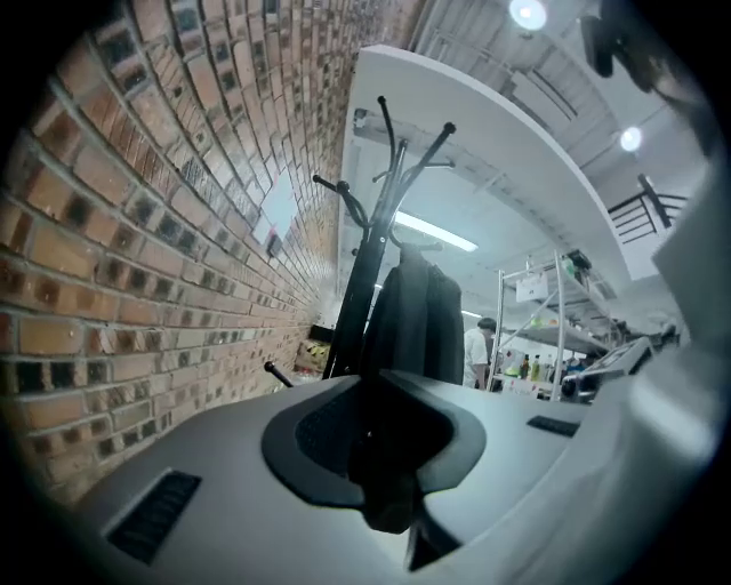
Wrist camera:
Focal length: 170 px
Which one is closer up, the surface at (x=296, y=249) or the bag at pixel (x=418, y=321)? bag at pixel (x=418, y=321)
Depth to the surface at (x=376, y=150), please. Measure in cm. 140.6
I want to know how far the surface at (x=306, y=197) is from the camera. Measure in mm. 878
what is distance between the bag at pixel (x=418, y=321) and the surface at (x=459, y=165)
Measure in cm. 191.0
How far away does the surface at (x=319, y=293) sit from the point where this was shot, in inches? 94.9
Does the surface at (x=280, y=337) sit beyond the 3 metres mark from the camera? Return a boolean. false
